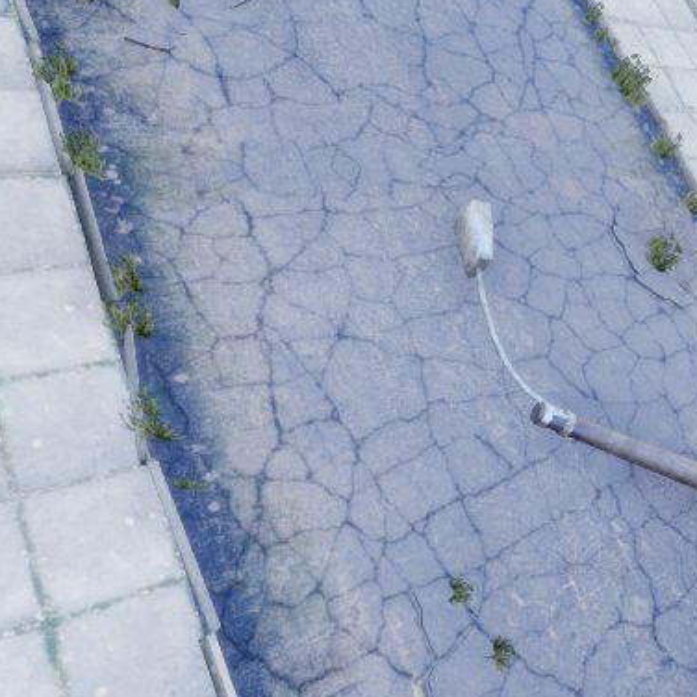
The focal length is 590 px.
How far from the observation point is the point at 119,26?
7.45m

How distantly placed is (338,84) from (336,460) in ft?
16.4

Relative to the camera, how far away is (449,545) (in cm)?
549

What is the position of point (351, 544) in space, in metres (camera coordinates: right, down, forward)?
(0.04, 1.81, 5.25)

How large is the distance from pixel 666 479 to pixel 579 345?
1.95 metres

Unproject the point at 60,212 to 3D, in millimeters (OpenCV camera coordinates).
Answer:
(-2621, -1183, 6092)

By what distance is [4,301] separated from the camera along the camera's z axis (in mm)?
5515

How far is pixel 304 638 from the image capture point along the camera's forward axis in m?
4.74

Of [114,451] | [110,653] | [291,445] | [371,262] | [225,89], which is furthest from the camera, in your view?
[225,89]

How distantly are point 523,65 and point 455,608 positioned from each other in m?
8.25

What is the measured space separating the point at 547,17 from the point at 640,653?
9940 mm

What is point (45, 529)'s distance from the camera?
4.68 metres

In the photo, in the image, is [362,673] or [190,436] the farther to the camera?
[190,436]

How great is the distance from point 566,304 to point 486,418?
2190 millimetres

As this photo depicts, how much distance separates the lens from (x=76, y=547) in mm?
4664

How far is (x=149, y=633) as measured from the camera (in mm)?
4483

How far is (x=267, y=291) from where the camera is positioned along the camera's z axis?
632cm

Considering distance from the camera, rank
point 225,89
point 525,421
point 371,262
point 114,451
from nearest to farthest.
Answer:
point 114,451 < point 525,421 < point 371,262 < point 225,89

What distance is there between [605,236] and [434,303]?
10.6ft

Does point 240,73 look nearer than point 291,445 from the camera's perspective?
No

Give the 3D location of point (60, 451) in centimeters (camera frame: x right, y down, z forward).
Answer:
(-230, 88, 500)

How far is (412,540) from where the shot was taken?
17.8 feet

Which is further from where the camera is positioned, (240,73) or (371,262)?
(240,73)
